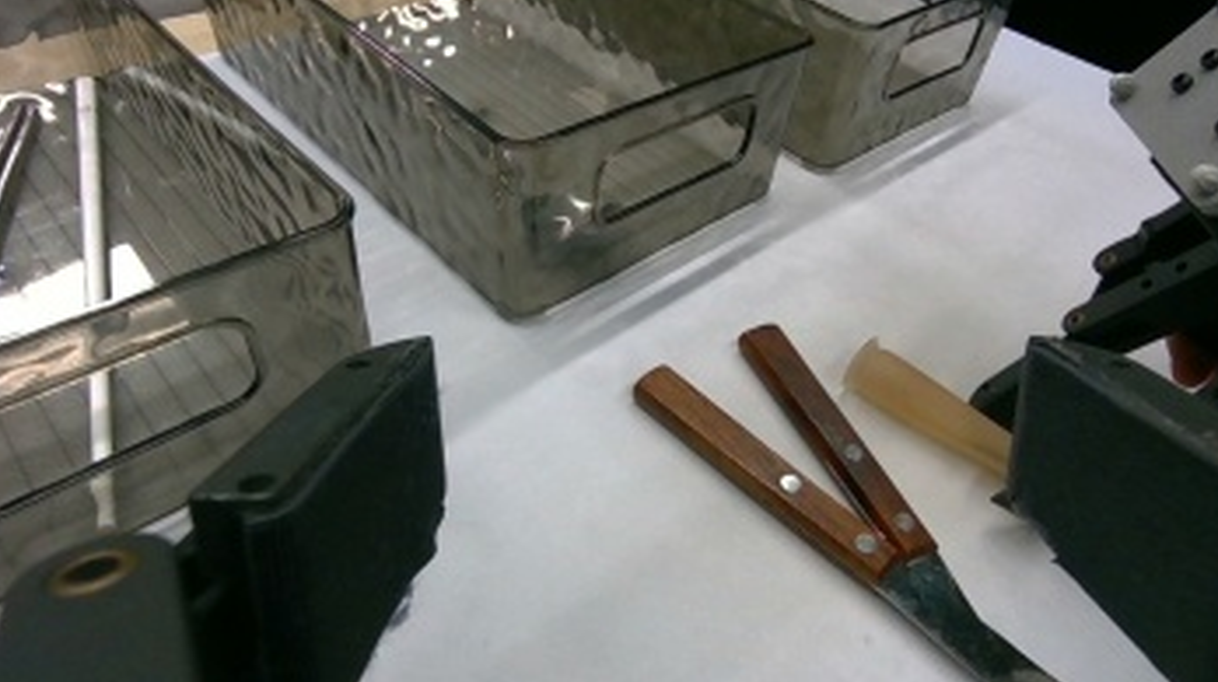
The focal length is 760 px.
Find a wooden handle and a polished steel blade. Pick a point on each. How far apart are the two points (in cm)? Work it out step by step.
Wooden handle: pixel (666, 396), depth: about 25.0 cm
Polished steel blade: pixel (922, 592), depth: about 21.2 cm
Difference across the image: about 8.8 cm
Depth difference = 25.0 - 21.2 = 3.8 cm
Straight-line distance = sqrt(difference across the image^2 + depth difference^2) = sqrt(8.8^2 + 3.8^2) = 9.6 cm
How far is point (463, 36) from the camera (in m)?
0.432
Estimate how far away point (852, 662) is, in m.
0.204
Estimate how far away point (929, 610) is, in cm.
20.9
